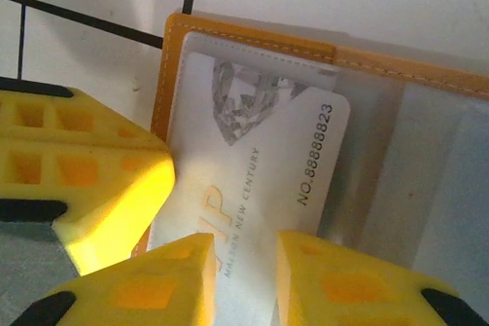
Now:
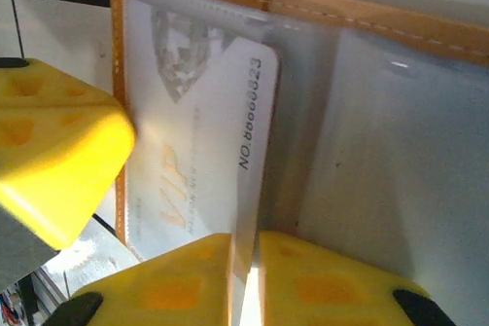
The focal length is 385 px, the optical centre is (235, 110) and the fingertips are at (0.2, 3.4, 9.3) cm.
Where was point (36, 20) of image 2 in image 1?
[52, 38]
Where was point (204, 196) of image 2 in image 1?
[252, 234]
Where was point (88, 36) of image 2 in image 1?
[125, 69]
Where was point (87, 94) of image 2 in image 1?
[140, 137]
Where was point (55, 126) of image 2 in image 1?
[119, 168]
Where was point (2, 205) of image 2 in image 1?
[67, 246]
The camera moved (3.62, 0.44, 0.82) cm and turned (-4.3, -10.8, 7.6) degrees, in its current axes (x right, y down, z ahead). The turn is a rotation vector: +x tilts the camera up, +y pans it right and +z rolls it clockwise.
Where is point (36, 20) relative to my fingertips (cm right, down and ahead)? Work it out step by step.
Match in image 1: (52, 38)
Lens distortion: small
Corrected for the turn = (52, 38) rotated by (4.3, 10.8, -7.6) degrees = (123, 33)
Parallax in x = 123 − 36 = 87 px
Pixels from centre = 123 − 235 = -112 px
Depth = (focal length × move right − pixels from centre × move ahead) / parallax = (385 × 3.62 − (-112) × 0.82) / 87 = (1393.7 − (-91.84)) / 87 = 1485.54 / 87 = 17.1 cm
Right of the camera = (x − centre x) × depth / focal length = (36 − 235) × 17.1 / 385 = -8.8 cm
Down from the camera = (y − centre y) × depth / focal length = (20 − 110) × 17.1 / 385 = -4.0 cm
Offset = (right, down, depth) − fingertips = (-8.8, -4.0, 17.1) − (0.2, 3.4, 9.3) = (-9.0, -7.4, 7.8) cm
Is that point where the fingertips would close? no
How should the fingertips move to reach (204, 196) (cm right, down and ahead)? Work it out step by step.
Match in image 1: (252, 234)
Lens distortion: small
Corrected for the turn = (252, 234) rotated by (4.3, 10.8, -7.6) degrees = (340, 198)
Parallax in x = 340 − 204 = 136 px
Pixels from centre = 340 − 235 = 105 px
Depth = (focal length × move right − pixels from centre × move ahead) / parallax = (385 × 3.62 − 105 × 0.82) / 136 = (1393.7 − 86.1) / 136 = 1307.6 / 136 = 9.6 cm
Right of the camera = (x − centre x) × depth / focal length = (204 − 235) × 9.6 / 385 = -0.8 cm
Down from the camera = (y − centre y) × depth / focal length = (196 − 110) × 9.6 / 385 = 2.1 cm
Offset = (right, down, depth) − fingertips = (-0.8, 2.1, 9.6) − (0.2, 3.4, 9.3) = (-1.0, -1.3, 0.3) cm
Is that point where the fingertips would close? maybe
